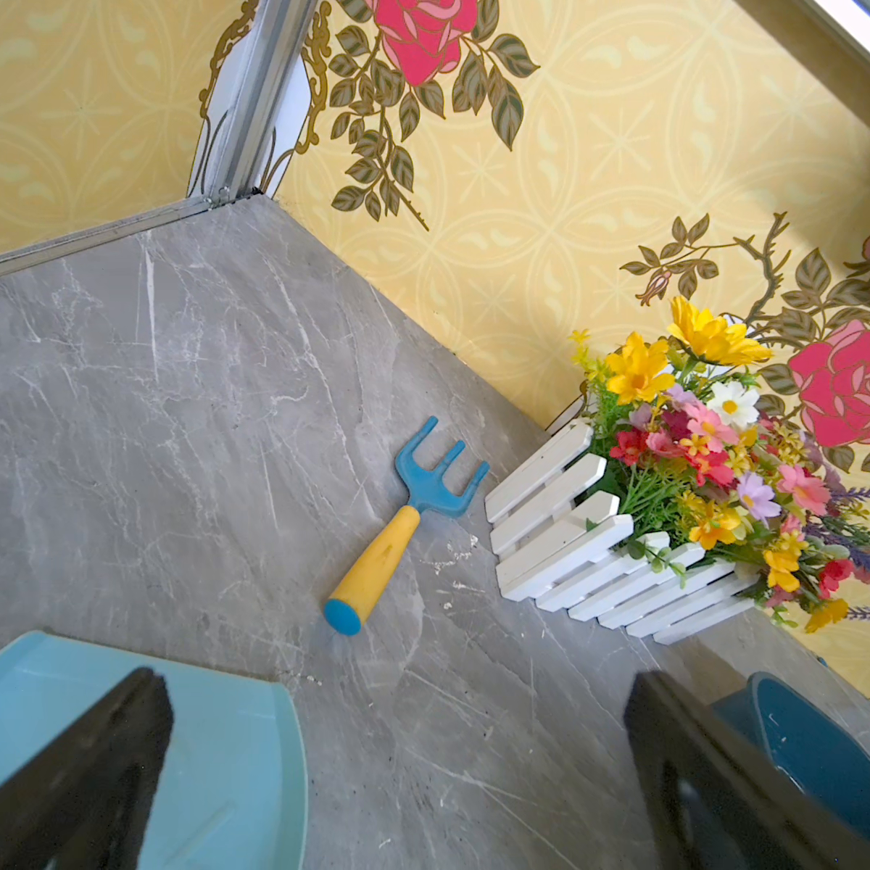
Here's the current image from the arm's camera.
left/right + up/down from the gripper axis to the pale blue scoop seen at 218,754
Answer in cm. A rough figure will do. It's 8 centimeters left and 14 centimeters down in the gripper's frame.
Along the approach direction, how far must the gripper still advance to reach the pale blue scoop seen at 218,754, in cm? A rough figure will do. About 7 centimeters, forward only.
